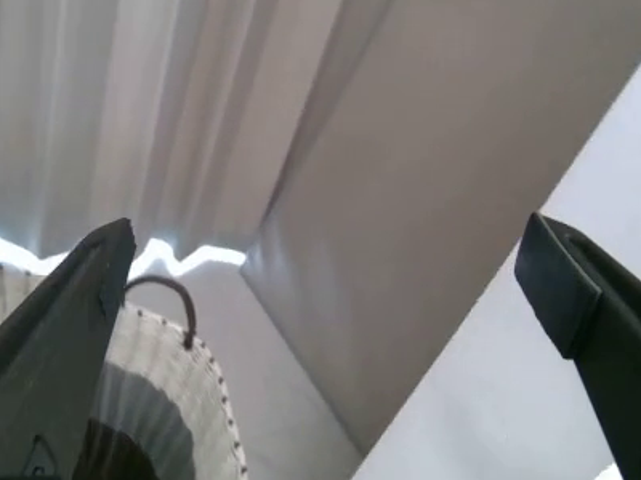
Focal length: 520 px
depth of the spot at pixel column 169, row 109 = 1.36 meters
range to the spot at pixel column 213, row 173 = 1.56 meters
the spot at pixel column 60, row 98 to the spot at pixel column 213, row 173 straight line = 0.49 meters
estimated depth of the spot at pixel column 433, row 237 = 1.18 meters
